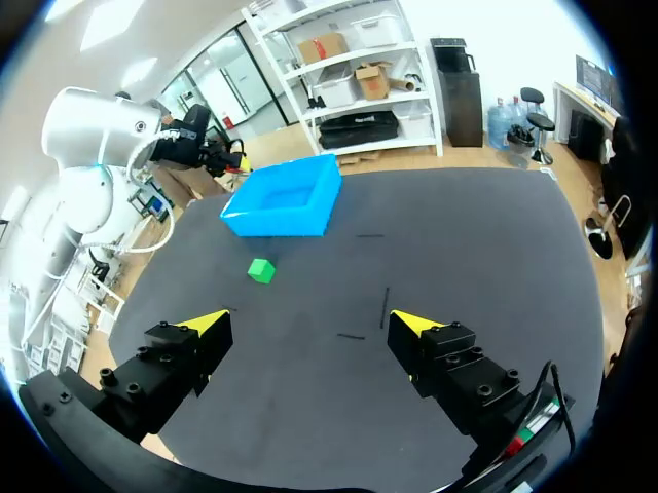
Operator: Where along the depth axis is the blue box seen at (x=283, y=196), counting from the camera (centimeters)? No need to be exact. Write numbers in words.
Robot: fifty-two centimetres
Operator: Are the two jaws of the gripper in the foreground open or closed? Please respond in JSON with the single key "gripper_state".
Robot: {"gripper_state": "open"}
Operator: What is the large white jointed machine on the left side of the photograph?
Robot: It is a robotic arm.
Operator: Tell me the distance from the viewpoint to the surface at (x=208, y=286). Report lengths in centimeters. No need to be exact. Write numbers in words.
Robot: forty-two centimetres
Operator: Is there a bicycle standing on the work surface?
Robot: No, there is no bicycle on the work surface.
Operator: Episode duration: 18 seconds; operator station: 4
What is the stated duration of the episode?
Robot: 18 seconds
